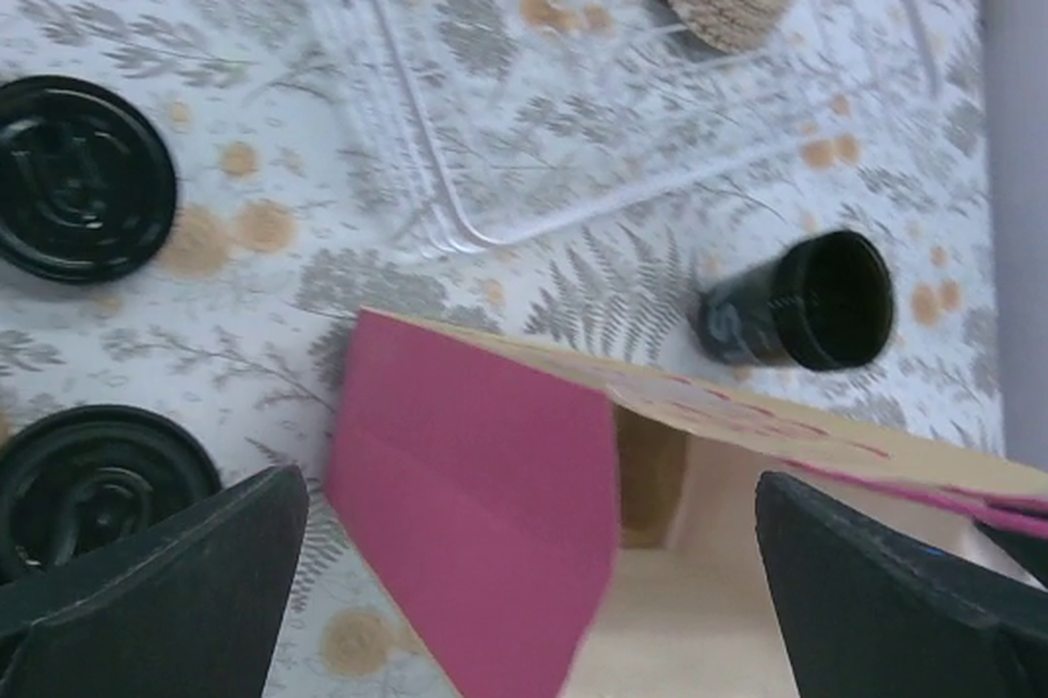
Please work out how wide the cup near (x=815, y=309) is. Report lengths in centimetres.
7.7 centimetres.
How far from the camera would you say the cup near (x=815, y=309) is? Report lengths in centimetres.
51.2 centimetres.
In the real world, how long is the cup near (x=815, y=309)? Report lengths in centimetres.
12.6 centimetres.
